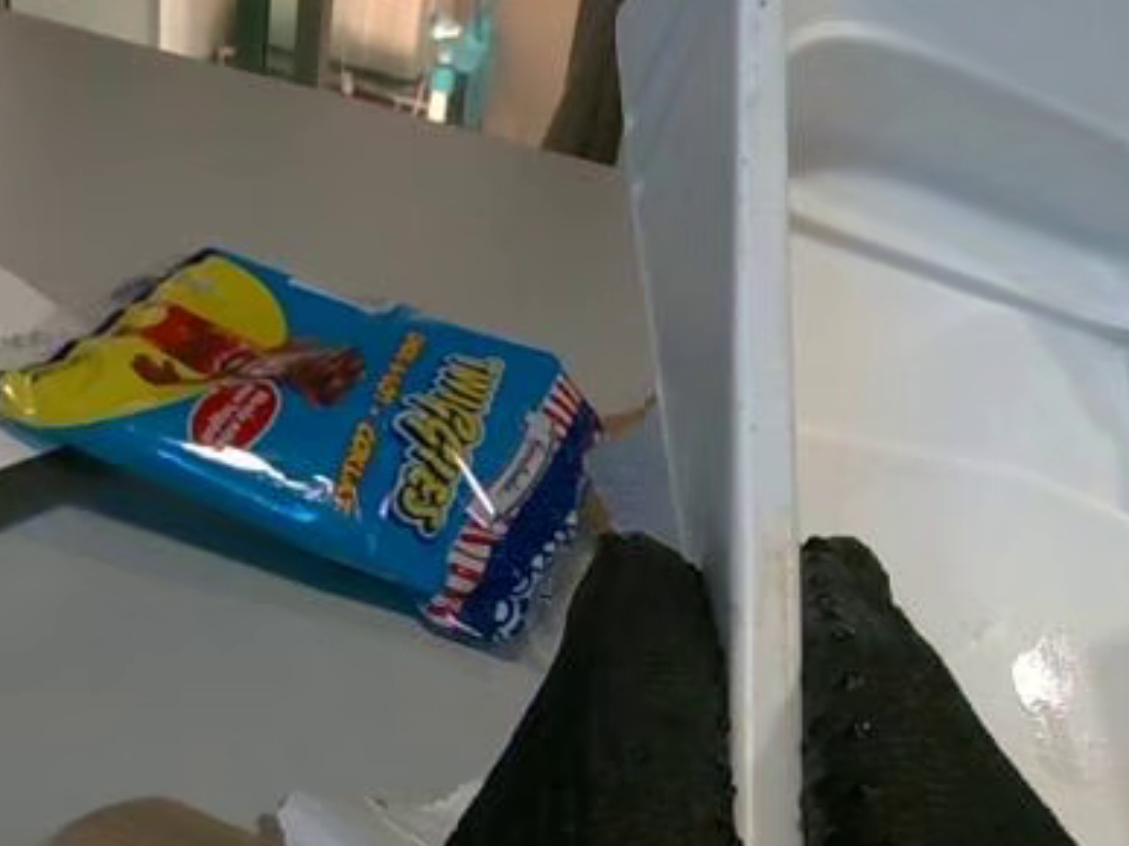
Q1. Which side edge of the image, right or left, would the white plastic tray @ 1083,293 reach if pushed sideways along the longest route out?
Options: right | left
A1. left

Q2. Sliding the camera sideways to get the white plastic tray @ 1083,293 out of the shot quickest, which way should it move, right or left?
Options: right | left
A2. left

